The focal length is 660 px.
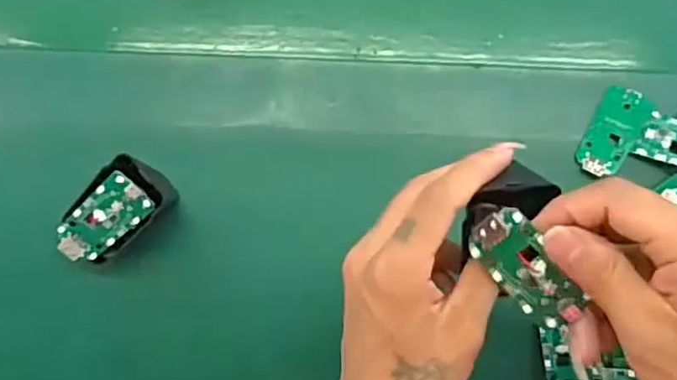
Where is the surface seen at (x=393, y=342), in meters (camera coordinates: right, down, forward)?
(0.024, 0.067, 0.291)

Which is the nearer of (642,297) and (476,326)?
(642,297)

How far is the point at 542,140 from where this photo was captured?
44.7 centimetres

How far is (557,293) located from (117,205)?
0.27 m

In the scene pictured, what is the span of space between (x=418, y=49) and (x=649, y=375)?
0.28 metres

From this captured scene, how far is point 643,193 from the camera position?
0.26 m

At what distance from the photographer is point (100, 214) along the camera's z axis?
1.378 ft

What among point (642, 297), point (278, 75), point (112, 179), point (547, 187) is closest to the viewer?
point (642, 297)

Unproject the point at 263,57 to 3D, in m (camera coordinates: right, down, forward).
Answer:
(-0.052, -0.092, 0.467)

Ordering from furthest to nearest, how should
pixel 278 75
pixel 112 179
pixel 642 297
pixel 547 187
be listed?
pixel 278 75 > pixel 112 179 > pixel 547 187 > pixel 642 297

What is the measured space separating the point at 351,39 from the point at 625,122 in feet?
0.65

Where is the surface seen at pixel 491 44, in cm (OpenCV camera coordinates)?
(10.9, -10.3, 46.9)

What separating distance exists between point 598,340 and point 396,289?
9.9cm

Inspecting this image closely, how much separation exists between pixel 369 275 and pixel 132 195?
0.19 m

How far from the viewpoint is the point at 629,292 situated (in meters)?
0.27

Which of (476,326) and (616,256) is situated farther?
(476,326)

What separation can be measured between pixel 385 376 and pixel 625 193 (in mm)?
131

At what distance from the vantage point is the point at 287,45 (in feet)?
1.56

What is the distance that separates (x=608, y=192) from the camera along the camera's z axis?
269mm

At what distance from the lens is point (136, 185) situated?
418 millimetres

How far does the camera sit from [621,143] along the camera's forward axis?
43.8 centimetres

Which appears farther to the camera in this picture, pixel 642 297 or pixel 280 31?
pixel 280 31

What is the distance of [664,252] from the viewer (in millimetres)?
258
